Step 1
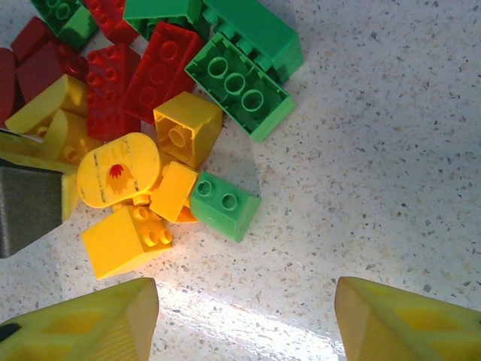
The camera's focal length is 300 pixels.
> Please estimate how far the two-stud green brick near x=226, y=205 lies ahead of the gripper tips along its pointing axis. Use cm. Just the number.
6.9
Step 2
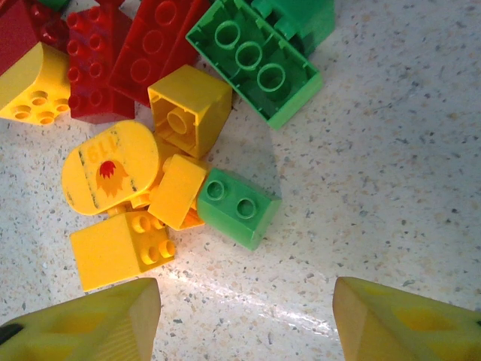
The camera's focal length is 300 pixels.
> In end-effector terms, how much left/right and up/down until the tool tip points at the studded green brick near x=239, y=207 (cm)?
left by 0.3 and up by 0.6
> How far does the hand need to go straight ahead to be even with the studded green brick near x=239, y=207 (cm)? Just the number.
4.3
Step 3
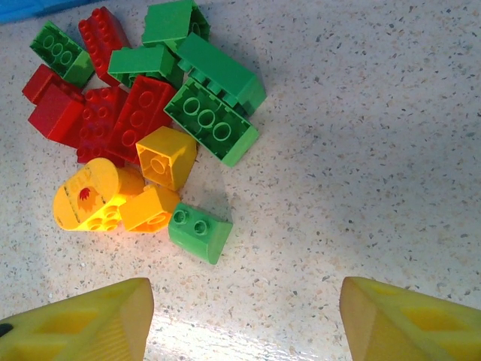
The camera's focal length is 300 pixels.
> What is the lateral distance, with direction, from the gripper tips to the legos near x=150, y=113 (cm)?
left by 7.1
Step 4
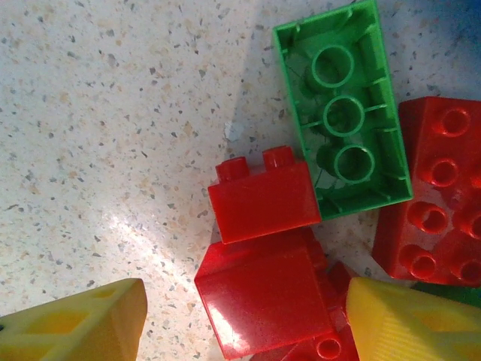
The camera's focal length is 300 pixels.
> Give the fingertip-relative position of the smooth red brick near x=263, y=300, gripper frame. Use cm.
right by 0.6, down by 0.4 and forward by 0.0
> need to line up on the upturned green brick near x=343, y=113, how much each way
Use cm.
right by 3.4 and up by 4.9
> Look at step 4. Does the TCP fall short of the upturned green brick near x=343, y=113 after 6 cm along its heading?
no
